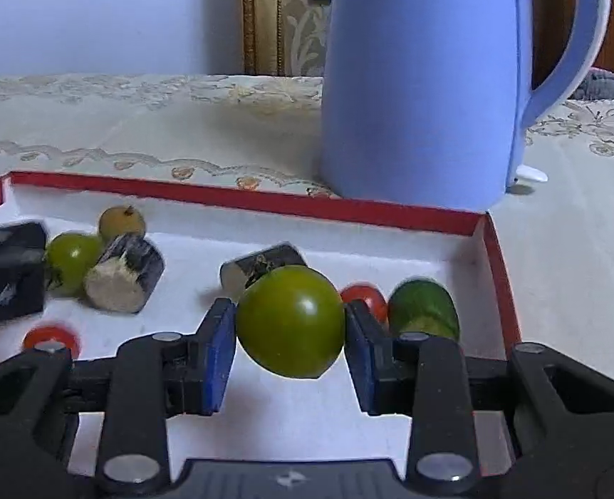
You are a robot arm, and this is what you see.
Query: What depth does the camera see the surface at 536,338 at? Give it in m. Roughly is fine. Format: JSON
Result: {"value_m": 0.25}
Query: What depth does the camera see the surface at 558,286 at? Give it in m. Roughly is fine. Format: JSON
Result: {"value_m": 0.28}
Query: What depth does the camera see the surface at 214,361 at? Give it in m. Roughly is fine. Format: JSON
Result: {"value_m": 0.11}
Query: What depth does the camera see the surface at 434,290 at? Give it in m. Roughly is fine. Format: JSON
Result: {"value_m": 0.24}
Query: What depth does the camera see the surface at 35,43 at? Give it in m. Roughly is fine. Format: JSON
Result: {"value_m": 0.96}
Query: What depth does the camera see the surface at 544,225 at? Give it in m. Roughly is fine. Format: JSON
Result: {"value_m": 0.34}
